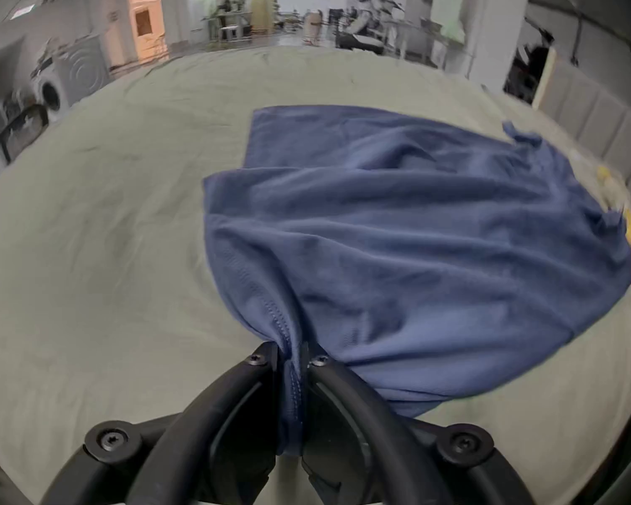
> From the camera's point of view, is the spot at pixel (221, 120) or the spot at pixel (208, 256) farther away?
The spot at pixel (221, 120).
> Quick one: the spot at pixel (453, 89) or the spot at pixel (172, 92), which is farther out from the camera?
The spot at pixel (453, 89).
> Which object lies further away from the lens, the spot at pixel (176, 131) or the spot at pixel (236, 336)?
The spot at pixel (176, 131).
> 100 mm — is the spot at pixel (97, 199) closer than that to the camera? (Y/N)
N.
